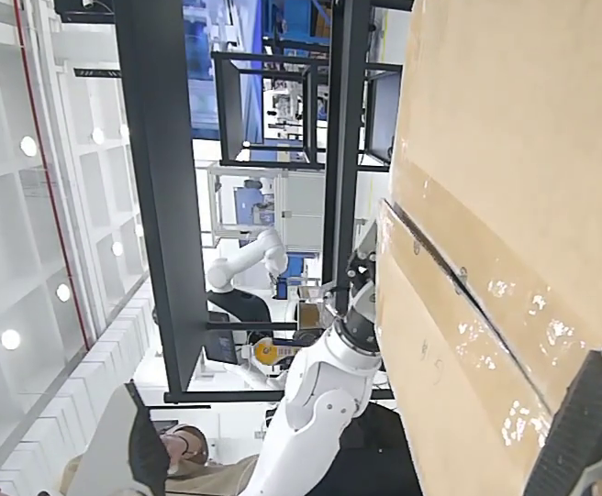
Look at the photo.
**Question:** Is the point at (593,184) less than 4.9 cm away from where the picture was taken? Format: JSON
**Answer:** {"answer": false}

**Question:** between the point at (48,114) and the point at (526,412) which is further from camera
Format: JSON
**Answer:** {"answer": "point at (48,114)"}

**Question:** What is the depth separation between the point at (590,134) and the point at (387,122), the farther of the two, in centimetres? Round it. Format: JSON
**Answer:** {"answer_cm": 150}

**Question:** What's the camera's distance to the point at (511,277), in centimetres? Round it. Format: JSON
**Answer:** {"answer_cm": 14}

**Question:** Measure the straight-line distance from the point at (526,412) to the point at (593,184). Use centimetres. Round it. Format: JSON
**Answer:** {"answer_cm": 7}

**Question:** depth from camera for the point at (541,282)
Use centimetres. Round it. Format: JSON
**Answer:** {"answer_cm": 13}

**Question:** Straight-line distance, the point at (511,277) to the point at (48,114), in centimetres? Round it. Format: JSON
**Answer:** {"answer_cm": 559}

